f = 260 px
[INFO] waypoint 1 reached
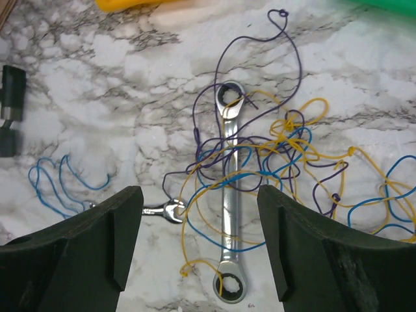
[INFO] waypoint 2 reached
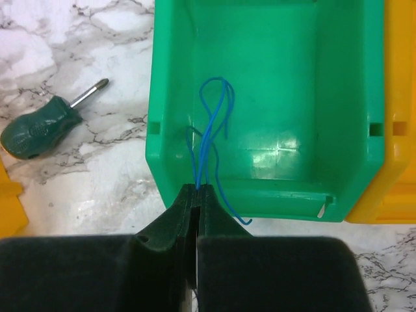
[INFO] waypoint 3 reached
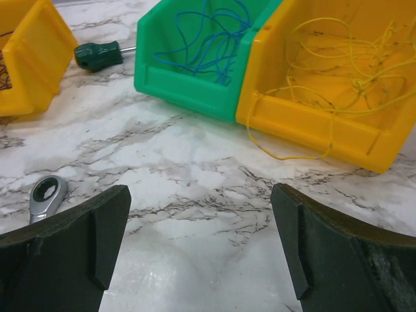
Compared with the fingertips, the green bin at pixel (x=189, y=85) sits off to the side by 12 millimetres to the left.
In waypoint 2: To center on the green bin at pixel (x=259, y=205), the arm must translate right.
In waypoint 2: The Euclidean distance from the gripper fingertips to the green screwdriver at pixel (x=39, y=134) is 144 millimetres.
